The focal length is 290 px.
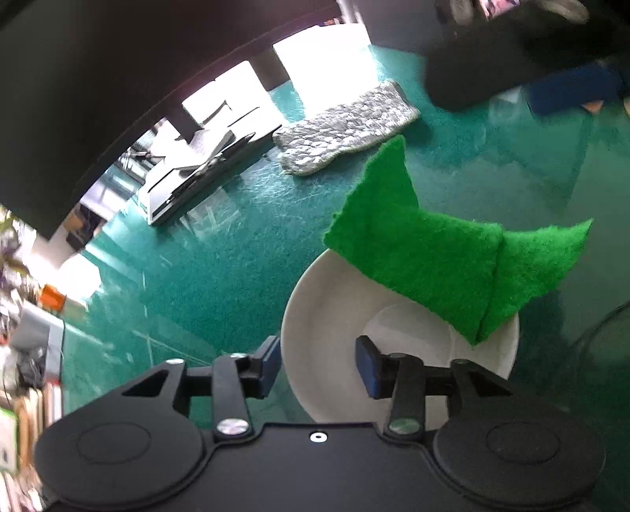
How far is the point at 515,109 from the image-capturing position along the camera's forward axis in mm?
231

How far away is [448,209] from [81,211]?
1.972m

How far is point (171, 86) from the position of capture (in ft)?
0.868

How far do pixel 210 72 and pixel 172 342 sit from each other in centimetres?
30.9

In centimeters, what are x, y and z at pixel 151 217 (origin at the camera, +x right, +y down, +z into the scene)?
(-23.0, -7.3, 34.6)

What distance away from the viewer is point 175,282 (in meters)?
0.279

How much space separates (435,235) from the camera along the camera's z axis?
0.134 metres

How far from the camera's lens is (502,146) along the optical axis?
0.705 ft

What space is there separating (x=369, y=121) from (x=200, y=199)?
8.73 inches

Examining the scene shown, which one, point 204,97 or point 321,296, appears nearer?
point 321,296

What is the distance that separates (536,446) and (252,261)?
0.239 m

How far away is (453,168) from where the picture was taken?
0.222m

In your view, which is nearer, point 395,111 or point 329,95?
point 395,111

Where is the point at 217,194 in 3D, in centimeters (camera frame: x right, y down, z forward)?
(-12.2, -9.1, 32.6)

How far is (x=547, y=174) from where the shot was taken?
184 millimetres

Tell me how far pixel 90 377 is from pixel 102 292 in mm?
128

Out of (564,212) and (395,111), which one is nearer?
(564,212)

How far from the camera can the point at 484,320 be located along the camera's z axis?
0.124m

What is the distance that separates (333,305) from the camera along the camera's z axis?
0.472 ft

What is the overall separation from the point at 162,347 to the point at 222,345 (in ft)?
0.255

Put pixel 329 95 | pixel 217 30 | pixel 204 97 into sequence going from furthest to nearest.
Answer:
pixel 204 97
pixel 329 95
pixel 217 30

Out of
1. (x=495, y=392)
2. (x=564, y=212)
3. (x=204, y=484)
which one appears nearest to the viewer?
(x=204, y=484)

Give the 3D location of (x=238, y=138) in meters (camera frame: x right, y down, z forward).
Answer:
(-0.110, -0.179, 0.355)
